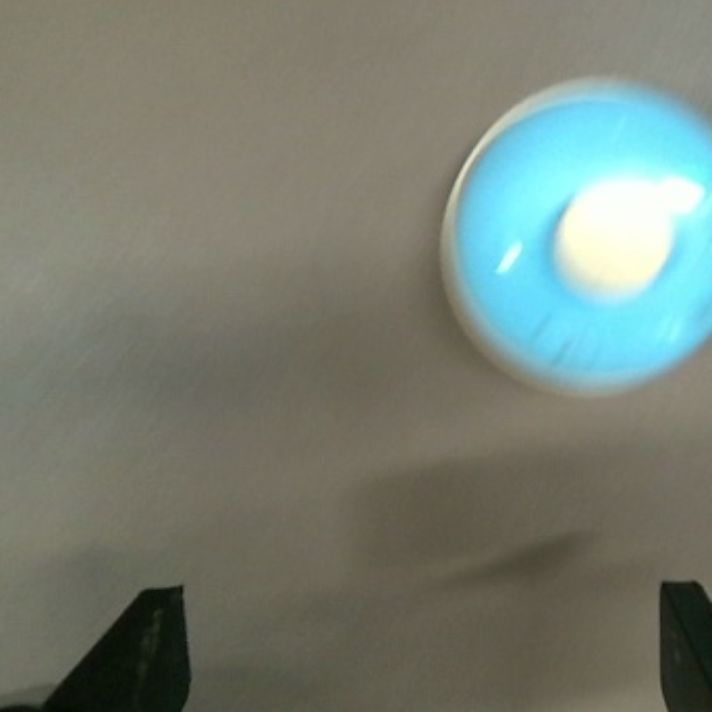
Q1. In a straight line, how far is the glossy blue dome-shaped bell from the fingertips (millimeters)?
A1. About 84 mm.

